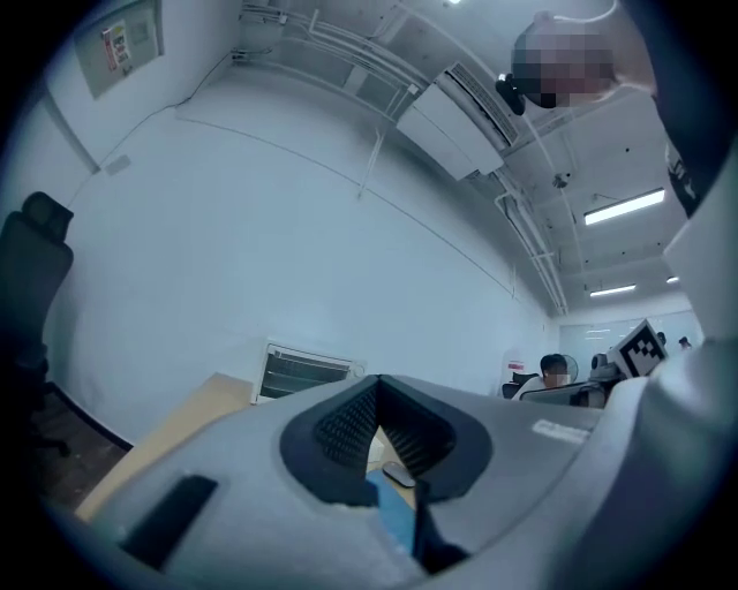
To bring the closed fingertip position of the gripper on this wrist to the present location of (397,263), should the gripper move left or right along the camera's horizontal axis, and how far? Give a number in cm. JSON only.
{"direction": "right", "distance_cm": 16.6}

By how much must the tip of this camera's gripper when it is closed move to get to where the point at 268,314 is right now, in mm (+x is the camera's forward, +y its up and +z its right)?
(667, -53, -522)

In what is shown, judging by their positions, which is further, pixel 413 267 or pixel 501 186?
pixel 501 186

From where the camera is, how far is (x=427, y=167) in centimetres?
163.4

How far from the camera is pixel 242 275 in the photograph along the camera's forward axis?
0.735 m

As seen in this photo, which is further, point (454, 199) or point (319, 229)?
point (454, 199)

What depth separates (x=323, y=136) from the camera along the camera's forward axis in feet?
3.446

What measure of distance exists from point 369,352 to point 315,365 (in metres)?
0.465

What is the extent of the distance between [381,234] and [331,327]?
2.336ft

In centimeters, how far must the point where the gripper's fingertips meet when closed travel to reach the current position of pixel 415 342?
117.5

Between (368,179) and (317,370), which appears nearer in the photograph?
(317,370)

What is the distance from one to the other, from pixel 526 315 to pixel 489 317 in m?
1.661

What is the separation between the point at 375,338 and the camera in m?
1.050

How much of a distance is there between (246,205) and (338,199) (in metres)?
0.560

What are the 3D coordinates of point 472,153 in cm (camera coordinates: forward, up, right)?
(123.1, 129.3, 92.4)

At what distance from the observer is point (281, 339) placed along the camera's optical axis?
31.23 inches

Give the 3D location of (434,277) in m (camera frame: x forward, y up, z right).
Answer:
(1.390, 0.126, 0.507)

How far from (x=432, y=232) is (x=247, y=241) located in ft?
4.637

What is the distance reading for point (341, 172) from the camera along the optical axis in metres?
1.092

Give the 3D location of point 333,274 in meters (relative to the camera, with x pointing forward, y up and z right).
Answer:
(0.974, 0.100, -0.222)

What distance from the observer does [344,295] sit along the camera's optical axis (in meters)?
0.987

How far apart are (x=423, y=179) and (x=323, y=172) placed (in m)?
1.065

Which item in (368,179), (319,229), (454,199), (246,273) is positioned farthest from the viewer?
(454,199)

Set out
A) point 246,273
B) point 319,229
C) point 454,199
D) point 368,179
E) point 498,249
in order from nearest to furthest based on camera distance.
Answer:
point 246,273, point 319,229, point 368,179, point 454,199, point 498,249

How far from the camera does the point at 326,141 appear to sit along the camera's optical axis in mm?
1063

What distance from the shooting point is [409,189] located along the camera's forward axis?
1.420 meters

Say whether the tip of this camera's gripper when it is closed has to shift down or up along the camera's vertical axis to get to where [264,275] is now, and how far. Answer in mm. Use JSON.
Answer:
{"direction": "up", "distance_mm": 136}
